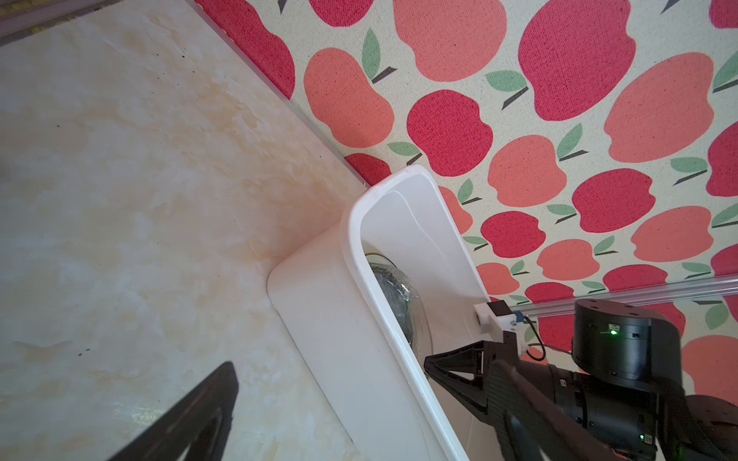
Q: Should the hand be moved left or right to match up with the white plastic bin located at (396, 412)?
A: I'd say right.
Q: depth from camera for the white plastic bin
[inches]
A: It's roughly 10.2in from the lens.
